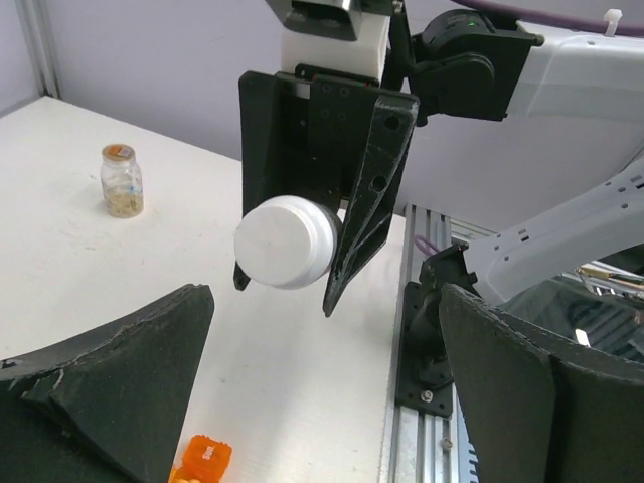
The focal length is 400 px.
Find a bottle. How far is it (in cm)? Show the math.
Position in the image: (122, 180)
Edges: (118, 143), (124, 218)
Apparent size = √((124 - 118)² + (218 - 143)²) = 75 px
True size ≈ 10.3 cm
Depth = focal length · true size / apparent size = 400 · 10.3 / 75 = 54.9 cm
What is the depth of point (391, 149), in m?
0.211
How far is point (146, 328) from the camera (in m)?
0.099
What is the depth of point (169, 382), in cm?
11.3
